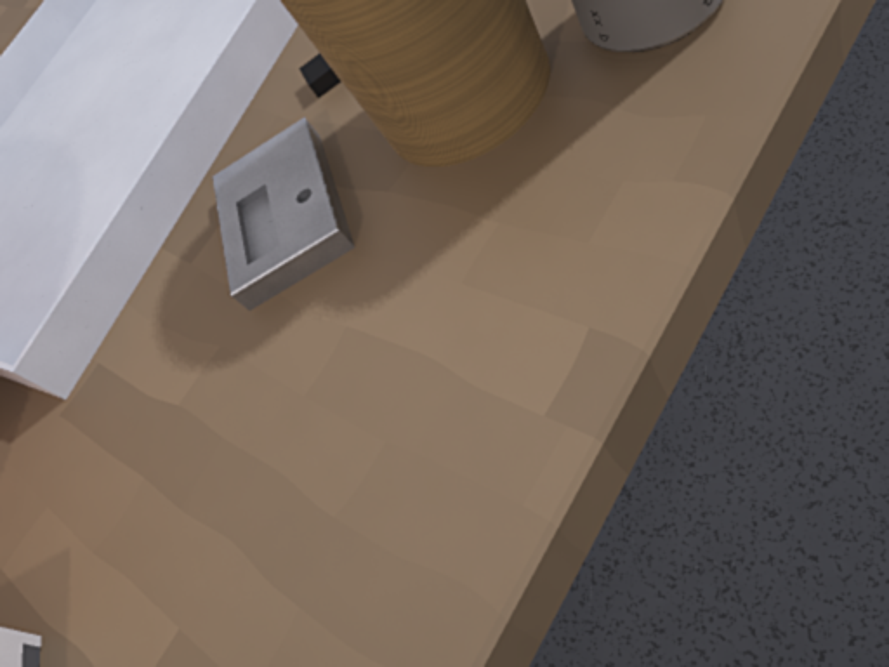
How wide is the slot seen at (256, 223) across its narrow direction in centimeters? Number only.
1.5
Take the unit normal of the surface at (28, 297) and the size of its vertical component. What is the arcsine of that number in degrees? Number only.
90
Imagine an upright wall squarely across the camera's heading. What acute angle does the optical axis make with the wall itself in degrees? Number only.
41
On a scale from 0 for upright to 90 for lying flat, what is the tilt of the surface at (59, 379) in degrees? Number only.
0
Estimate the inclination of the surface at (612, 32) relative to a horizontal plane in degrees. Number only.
90
